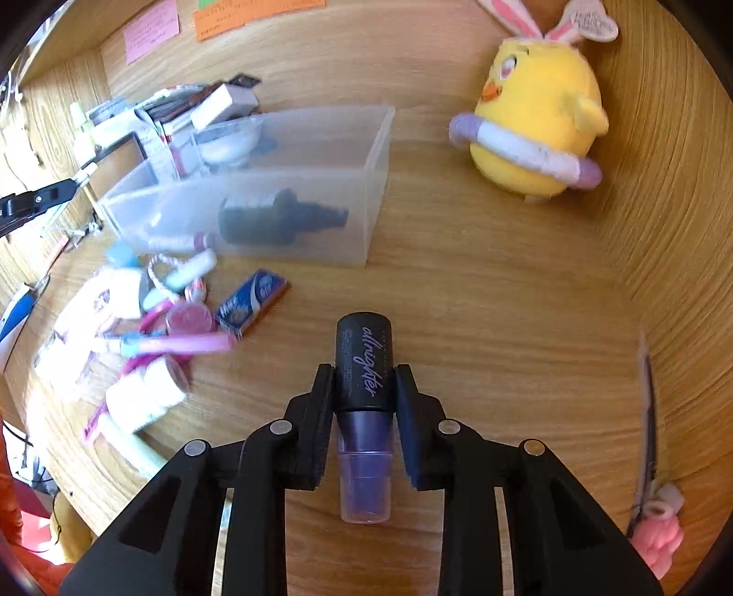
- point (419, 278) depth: 18.3 centimetres
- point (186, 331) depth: 14.3 centimetres
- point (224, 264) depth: 20.5 centimetres
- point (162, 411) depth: 12.0 centimetres
